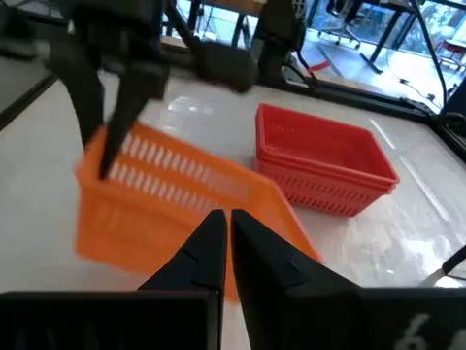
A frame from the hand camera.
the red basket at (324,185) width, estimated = 15.2 centimetres
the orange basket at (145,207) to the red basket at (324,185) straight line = 23.9 centimetres
